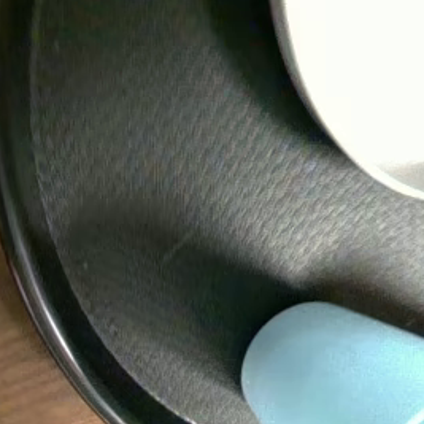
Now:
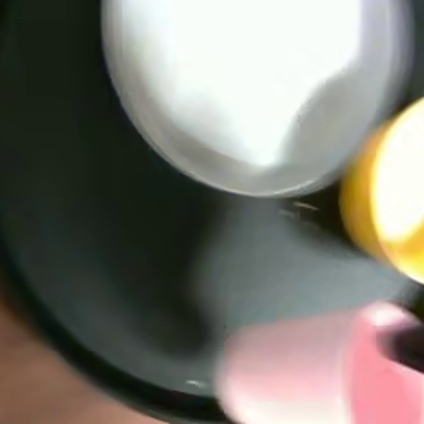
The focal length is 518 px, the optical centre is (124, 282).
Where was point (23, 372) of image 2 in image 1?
out of view
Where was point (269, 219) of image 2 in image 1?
out of view
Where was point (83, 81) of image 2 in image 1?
out of view
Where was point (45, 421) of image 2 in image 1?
out of view
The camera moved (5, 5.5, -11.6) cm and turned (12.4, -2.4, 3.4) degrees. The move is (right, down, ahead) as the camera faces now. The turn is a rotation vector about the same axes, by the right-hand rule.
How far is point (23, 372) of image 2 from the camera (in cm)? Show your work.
Same point in image 1: out of view, so can't triangulate
Depth by eye ≈ 31.2 cm
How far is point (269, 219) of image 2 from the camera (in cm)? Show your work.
Same point in image 1: out of view, so can't triangulate
Depth by eye ≈ 33.6 cm
